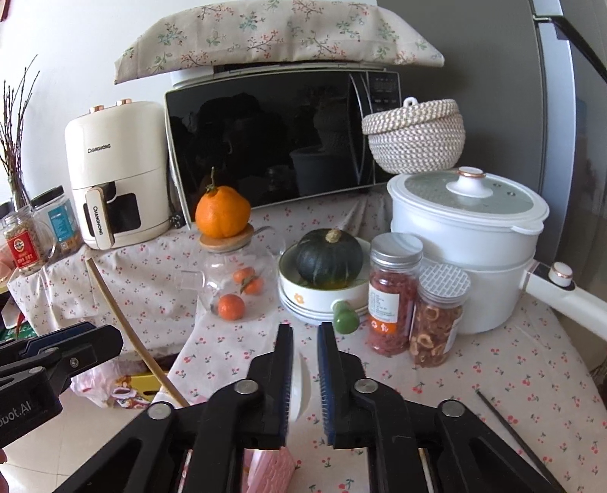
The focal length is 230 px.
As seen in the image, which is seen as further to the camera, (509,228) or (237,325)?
(237,325)

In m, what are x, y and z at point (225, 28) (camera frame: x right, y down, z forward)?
(-0.128, -0.366, 0.329)

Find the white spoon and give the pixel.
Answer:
(302, 383)

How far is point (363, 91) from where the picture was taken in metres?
0.462

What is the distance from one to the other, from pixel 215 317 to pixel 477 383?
15.42 inches

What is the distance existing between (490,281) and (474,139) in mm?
427

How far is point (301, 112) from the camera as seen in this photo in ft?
1.508

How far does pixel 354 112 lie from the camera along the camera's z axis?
1.601ft

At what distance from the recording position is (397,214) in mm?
344

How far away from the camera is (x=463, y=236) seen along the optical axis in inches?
10.44

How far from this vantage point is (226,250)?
0.384m

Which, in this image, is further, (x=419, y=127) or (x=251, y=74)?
(x=251, y=74)

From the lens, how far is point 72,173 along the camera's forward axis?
41.7 cm

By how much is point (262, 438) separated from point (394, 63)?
1.929ft

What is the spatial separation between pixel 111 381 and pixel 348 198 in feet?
2.192

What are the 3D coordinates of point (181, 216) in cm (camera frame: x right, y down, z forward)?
(-26.6, -8.3, 56.2)

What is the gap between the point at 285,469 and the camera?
18.9cm

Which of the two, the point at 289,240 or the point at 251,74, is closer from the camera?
the point at 251,74
